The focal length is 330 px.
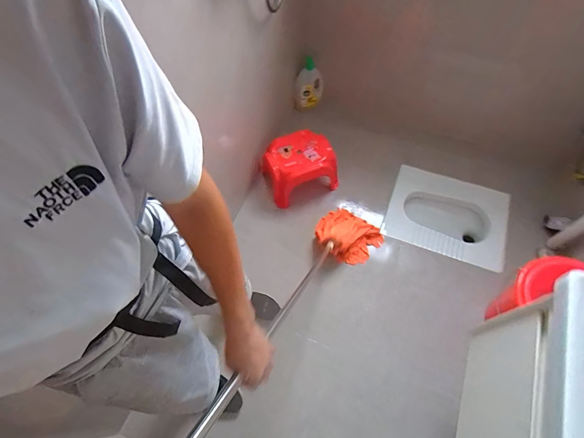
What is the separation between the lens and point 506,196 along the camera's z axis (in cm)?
164.6

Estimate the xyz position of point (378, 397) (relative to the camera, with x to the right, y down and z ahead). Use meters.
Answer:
(0.338, 0.693, 1.289)

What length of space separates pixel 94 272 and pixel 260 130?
1.869 meters

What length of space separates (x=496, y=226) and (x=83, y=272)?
1.791 m

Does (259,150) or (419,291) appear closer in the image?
(419,291)

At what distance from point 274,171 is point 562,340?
123.6 cm

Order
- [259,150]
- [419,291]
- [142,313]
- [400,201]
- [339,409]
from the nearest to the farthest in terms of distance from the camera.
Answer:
1. [142,313]
2. [339,409]
3. [419,291]
4. [400,201]
5. [259,150]

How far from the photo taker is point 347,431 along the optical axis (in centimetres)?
126.3

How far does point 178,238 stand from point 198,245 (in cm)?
9.0

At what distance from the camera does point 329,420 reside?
1289 mm

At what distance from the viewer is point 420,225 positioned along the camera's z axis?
68.90 inches

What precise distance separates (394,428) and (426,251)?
754mm

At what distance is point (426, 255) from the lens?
5.082ft

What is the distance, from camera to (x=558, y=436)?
0.657 m

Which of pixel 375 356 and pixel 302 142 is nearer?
pixel 375 356

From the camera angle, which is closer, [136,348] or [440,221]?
[136,348]

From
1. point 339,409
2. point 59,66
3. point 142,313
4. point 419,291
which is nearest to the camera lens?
point 59,66

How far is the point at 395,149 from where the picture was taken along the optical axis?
2.182 m

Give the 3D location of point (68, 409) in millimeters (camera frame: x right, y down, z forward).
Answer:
(-731, 622, 1082)

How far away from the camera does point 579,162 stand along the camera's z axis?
1565mm

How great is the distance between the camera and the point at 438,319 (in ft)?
4.492

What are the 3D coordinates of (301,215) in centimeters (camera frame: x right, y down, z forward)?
(5.0, -1.8, 168.2)

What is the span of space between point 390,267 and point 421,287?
15.7 cm
